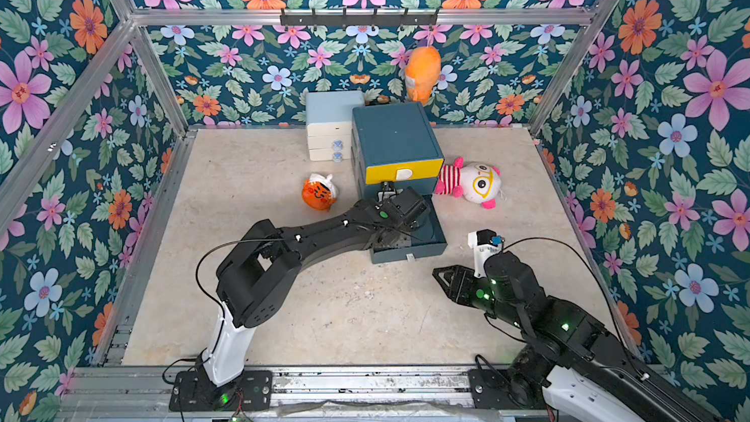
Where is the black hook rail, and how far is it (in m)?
(313, 19), 0.938 m
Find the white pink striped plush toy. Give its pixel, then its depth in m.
(481, 183), 0.991 m
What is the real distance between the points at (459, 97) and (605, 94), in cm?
38.1
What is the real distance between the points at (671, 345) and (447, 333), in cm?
45.1
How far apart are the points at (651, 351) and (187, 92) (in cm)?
137.1
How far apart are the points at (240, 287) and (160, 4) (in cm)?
78.3
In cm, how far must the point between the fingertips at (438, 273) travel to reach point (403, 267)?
15.7
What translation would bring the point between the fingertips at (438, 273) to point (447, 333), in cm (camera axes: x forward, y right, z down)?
5.1, 3.3, 14.9
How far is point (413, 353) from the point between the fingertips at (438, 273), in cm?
18.9
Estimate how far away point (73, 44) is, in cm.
78.6
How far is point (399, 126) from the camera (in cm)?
92.4
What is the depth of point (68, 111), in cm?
72.4
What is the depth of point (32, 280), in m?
0.688
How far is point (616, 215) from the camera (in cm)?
91.8
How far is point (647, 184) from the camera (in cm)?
82.3
